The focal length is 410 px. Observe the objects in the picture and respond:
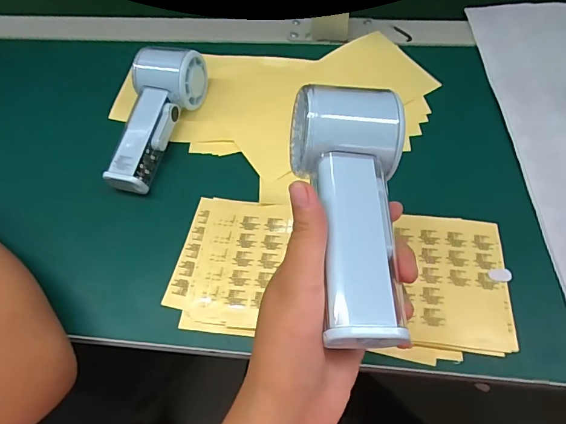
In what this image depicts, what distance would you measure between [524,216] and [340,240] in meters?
0.235

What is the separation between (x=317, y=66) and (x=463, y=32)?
0.569 ft

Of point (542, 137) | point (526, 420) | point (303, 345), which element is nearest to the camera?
point (303, 345)

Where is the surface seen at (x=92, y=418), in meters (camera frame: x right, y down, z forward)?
(-0.239, 0.259, 0.520)

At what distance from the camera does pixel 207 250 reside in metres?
0.361

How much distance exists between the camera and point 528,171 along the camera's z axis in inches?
14.86

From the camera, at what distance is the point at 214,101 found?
0.446 metres

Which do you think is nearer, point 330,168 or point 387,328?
point 387,328

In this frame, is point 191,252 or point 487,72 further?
point 487,72

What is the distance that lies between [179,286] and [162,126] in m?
0.156

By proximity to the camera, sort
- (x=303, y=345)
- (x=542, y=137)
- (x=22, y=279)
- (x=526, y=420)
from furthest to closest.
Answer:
(x=526, y=420) > (x=542, y=137) > (x=22, y=279) > (x=303, y=345)

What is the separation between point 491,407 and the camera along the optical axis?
3.165 feet

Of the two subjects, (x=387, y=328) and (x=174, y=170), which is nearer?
(x=387, y=328)

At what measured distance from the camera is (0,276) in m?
0.297

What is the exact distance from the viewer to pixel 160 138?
0.396 meters

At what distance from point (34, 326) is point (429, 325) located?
0.946 ft

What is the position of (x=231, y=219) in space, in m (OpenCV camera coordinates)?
(-0.046, 0.007, 0.372)

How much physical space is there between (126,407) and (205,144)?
0.387 meters

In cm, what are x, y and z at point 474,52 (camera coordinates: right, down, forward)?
(21.1, -17.5, 45.6)

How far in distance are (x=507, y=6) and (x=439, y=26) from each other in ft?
0.262

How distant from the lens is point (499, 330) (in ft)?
1.019

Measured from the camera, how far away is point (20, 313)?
290 millimetres

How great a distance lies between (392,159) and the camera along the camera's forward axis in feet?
0.776
